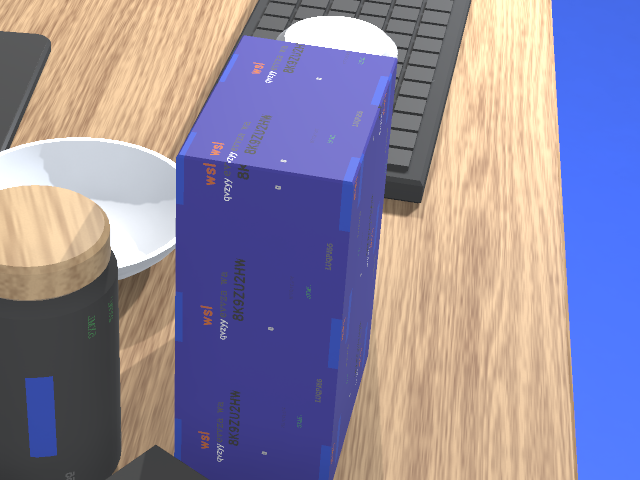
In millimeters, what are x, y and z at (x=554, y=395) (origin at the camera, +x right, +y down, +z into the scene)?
(104, 69, 670)

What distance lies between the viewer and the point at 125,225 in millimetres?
752

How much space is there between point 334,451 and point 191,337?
79 mm

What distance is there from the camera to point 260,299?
55.5 centimetres

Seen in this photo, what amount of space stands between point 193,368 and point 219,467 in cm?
5.0

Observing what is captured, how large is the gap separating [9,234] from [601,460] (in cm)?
135.3

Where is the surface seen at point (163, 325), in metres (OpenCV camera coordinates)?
(-0.072, 0.039, 0.695)

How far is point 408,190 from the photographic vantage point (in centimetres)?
78.7

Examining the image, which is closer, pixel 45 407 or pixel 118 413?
pixel 45 407

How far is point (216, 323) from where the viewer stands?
1.856 ft

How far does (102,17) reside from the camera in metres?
0.947

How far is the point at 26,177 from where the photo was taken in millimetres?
764

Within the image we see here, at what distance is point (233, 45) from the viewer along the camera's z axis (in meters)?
0.926

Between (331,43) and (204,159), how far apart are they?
138 mm

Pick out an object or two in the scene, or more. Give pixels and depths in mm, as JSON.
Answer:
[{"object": "box", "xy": [278, 258], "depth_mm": 543}]

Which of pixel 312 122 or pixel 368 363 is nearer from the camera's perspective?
pixel 312 122

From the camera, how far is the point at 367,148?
1.783ft
